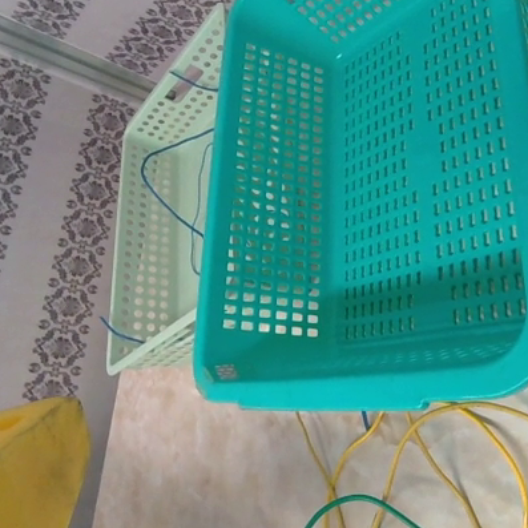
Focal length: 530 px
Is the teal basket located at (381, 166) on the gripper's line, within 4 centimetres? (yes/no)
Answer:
No
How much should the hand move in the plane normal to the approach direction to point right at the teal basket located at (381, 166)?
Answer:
54 millimetres right / 67 millimetres down.
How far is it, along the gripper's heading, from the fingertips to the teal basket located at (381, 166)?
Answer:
327 millimetres forward.
